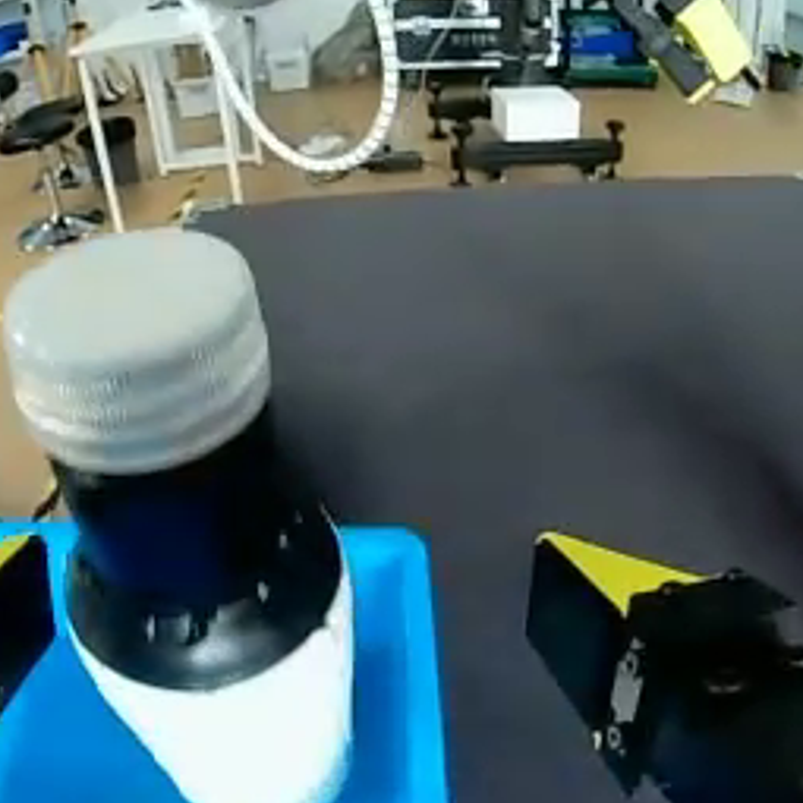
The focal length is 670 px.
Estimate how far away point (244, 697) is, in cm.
11.0
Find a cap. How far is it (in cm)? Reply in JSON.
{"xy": [136, 335], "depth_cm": 8.6}
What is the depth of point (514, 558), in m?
0.277
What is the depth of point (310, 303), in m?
0.465
